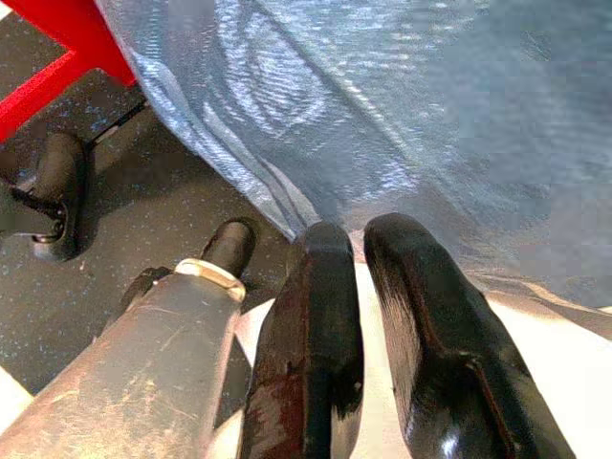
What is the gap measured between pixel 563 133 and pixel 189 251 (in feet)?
1.883

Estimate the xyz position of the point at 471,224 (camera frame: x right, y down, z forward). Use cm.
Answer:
(7.2, -0.1, 16.8)

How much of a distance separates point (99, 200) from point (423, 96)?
0.596 metres

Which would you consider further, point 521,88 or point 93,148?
point 93,148

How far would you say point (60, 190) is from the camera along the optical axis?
559mm

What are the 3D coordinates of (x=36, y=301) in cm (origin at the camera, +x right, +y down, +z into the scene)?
(-42.9, 11.8, 61.7)

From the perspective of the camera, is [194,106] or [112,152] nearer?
[194,106]

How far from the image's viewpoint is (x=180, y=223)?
2.024ft

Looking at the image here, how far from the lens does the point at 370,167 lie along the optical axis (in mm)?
181

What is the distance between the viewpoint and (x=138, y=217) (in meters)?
0.612

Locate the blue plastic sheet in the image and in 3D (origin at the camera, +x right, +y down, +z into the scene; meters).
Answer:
(383, 116), at (0.030, -0.043, 0.151)

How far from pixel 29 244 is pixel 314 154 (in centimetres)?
60.4

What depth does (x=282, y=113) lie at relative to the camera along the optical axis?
0.193m

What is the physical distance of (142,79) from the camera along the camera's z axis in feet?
1.069

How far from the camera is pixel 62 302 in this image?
0.618 m

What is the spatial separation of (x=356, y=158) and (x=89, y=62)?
17.91 inches

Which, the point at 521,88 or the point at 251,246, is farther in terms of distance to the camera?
the point at 251,246

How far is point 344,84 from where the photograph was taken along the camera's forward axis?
0.495ft
